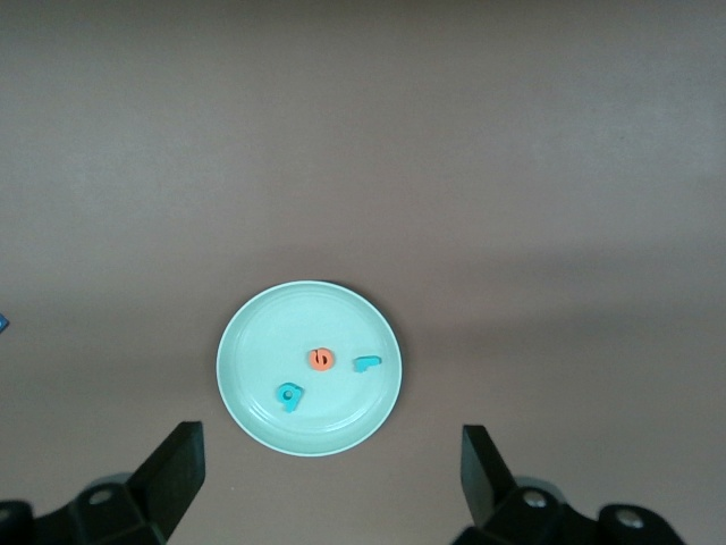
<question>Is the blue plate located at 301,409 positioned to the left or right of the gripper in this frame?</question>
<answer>Left.</answer>
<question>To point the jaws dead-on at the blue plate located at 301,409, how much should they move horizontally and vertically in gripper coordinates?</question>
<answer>Left: 6.0 centimeters, down: 13.1 centimeters.</answer>
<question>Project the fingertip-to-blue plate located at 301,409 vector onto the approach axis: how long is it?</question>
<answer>32.1 centimeters.</answer>
